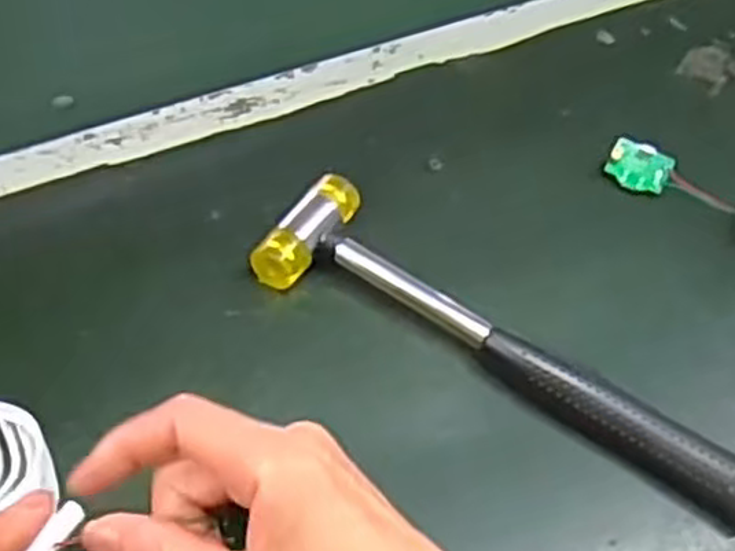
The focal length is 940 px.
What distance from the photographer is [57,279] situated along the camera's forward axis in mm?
432

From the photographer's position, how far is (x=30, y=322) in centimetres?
42.0

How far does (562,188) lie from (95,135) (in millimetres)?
251

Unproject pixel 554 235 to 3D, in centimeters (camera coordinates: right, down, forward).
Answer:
(9.3, -2.0, 48.2)

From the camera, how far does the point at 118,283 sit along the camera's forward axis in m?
0.435

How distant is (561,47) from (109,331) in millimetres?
317

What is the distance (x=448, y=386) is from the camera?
422 millimetres

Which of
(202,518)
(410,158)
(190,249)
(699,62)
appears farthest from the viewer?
(699,62)

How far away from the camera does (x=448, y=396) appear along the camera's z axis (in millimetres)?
421

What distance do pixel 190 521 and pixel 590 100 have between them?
347 millimetres

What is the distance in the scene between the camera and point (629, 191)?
19.83 inches

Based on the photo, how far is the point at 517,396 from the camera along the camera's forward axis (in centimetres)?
41.9

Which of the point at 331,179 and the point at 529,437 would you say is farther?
the point at 331,179

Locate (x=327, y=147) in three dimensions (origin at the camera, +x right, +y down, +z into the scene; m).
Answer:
(-0.021, -0.066, 0.488)

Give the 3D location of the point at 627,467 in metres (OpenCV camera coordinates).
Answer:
(0.109, 0.081, 0.406)

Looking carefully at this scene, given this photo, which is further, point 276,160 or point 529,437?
point 276,160

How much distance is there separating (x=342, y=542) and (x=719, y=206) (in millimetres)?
311

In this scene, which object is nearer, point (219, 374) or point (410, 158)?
point (219, 374)

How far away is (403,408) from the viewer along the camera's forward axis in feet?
1.372

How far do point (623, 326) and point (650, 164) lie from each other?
100 mm

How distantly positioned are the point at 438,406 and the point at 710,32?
323mm

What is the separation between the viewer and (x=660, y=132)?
53.2 centimetres

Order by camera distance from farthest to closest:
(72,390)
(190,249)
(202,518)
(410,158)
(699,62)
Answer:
1. (699,62)
2. (410,158)
3. (190,249)
4. (72,390)
5. (202,518)
